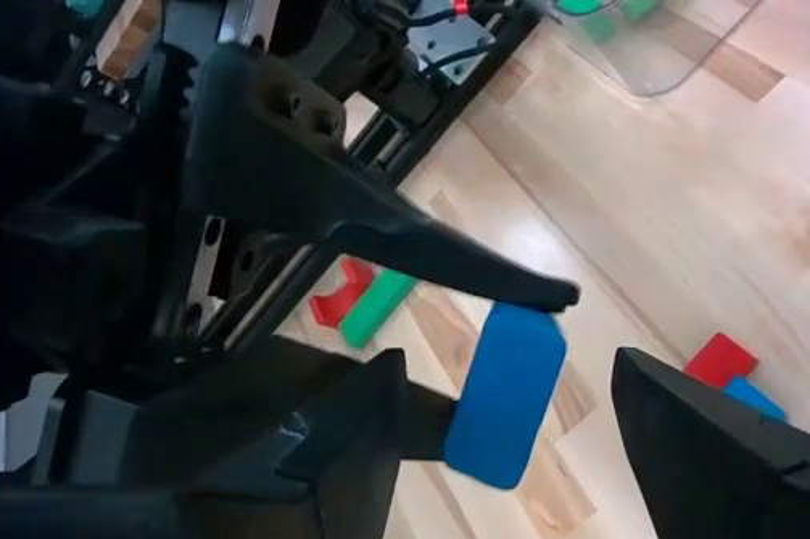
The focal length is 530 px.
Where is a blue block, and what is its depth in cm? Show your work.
Location: (519, 351)
Edges: (466, 381), (545, 409)
Size in pixels = sqrt((545 - 466)**2 + (409 - 381)**2) = 84 px
Actual size ~ 1.5 cm
Depth = focal length * actual size / size in pixels = 530 * 1.5 / 84 = 9.5 cm
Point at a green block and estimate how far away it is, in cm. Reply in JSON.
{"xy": [387, 292], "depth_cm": 45.3}
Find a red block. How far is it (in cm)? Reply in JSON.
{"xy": [723, 362], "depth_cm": 28.6}
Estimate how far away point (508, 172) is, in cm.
42.9
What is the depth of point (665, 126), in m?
0.358
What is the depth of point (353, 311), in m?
0.468
